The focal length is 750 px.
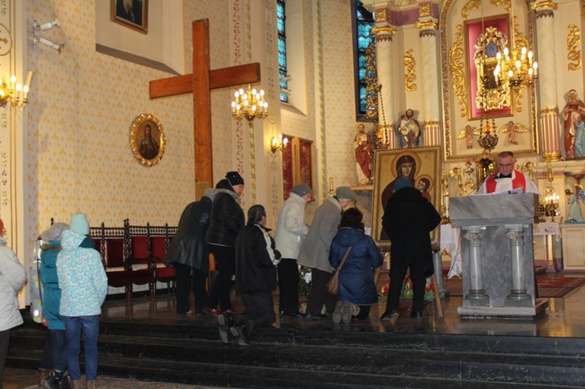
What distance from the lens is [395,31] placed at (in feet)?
64.1

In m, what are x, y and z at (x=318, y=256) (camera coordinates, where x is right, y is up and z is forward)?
(0.30, -0.72, 8.57)

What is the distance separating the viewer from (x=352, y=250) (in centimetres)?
816

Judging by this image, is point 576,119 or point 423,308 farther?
point 576,119

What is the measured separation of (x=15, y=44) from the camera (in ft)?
35.5

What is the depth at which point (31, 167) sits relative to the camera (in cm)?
1118

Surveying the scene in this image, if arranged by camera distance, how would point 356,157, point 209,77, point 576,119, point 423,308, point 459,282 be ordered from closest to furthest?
point 423,308 < point 209,77 < point 459,282 < point 576,119 < point 356,157

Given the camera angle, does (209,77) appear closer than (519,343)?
No

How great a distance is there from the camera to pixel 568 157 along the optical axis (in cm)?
1730

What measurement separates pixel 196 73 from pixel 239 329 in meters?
4.60

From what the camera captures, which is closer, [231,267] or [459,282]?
[231,267]

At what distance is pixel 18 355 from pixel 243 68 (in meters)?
4.91

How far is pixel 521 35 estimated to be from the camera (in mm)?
18172

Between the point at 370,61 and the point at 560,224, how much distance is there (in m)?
7.26

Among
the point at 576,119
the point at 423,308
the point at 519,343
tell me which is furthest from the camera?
the point at 576,119

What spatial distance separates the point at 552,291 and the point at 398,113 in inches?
346

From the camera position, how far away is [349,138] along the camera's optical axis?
21594mm

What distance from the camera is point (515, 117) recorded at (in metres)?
18.2

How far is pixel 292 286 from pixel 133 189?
17.8 feet

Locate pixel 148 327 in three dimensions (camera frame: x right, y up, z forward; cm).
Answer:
(-171, -158, 889)

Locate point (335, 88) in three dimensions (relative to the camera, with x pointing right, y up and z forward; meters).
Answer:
(1.23, 3.06, 21.59)

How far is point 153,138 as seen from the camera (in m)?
14.1

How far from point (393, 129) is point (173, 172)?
6.87 meters
